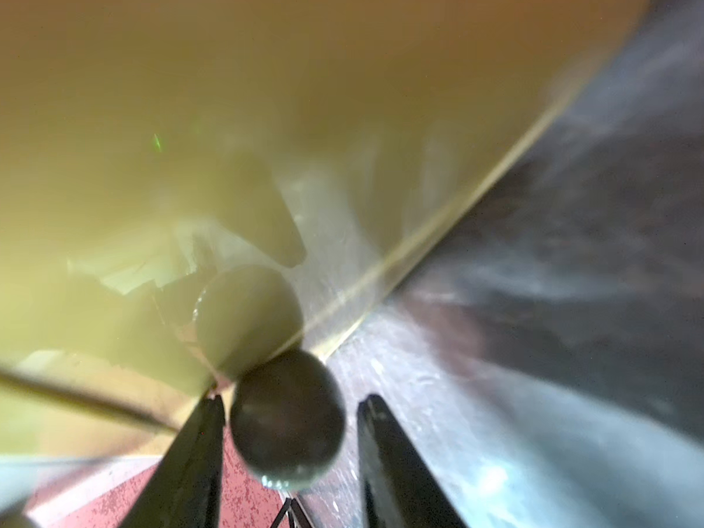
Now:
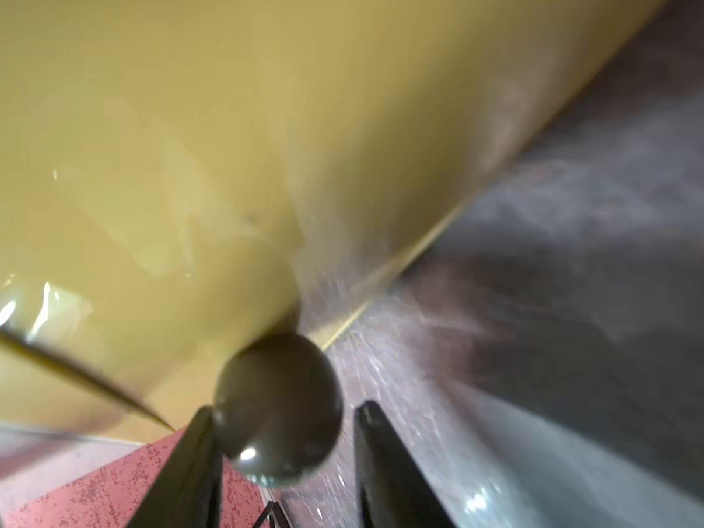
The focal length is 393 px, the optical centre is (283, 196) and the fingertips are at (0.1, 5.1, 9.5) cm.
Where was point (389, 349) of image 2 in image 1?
[388, 353]
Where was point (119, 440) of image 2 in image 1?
[146, 455]
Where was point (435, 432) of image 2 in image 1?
[434, 427]
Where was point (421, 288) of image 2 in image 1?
[413, 299]
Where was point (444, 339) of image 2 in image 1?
[438, 342]
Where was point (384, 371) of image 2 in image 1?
[385, 373]
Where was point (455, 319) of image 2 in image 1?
[445, 324]
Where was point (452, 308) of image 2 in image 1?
[442, 315]
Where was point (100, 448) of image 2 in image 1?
[128, 465]
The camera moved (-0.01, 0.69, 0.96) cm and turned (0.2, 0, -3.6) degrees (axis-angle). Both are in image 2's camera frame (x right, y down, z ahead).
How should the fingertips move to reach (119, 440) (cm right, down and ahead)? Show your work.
Same point in image 1: (146, 455)
Lens distortion: small, but non-square pixels can throw off triangulation
Depth ≈ 11.1 cm
Right of the camera ≈ -4.6 cm
Down from the camera ≈ 6.4 cm
Offset = (right, down, depth) − fingertips = (-4.6, 6.4, 11.1) − (0.1, 5.1, 9.5) = (-4.7, 1.3, 1.6) cm
Between the fingers? no
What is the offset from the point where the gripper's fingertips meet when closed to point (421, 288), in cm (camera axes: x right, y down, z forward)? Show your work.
Same point in image 1: (413, 299)
Lens distortion: small
Without the rotation = (413, 299) rotated by (-0.2, 0, 3.6) degrees = (406, 308)
Disparity in y = 308 − 288 = 20 px
Pixels from centre = 308 − 196 = 112 px
Depth = (focal length × move down − pixels from centre × move ahead) ÷ disparity = (393 × 0.69 − 112 × 0.96) ÷ 20 = (271.17 − 107.52) ÷ 20 = 163.65 ÷ 20 = 8.2 cm
Right of the camera = (x − centre x) × depth ÷ focal length = (421 − 283) × 8.2 ÷ 393 = 2.9 cm
Down from the camera = (y − centre y) × depth ÷ focal length = (288 − 196) × 8.2 ÷ 393 = 1.9 cm
Offset = (right, down, depth) − fingertips = (2.9, 1.9, 8.2) − (0.1, 5.1, 9.5) = (2.8, -3.2, -1.3) cm
Between the fingers? no
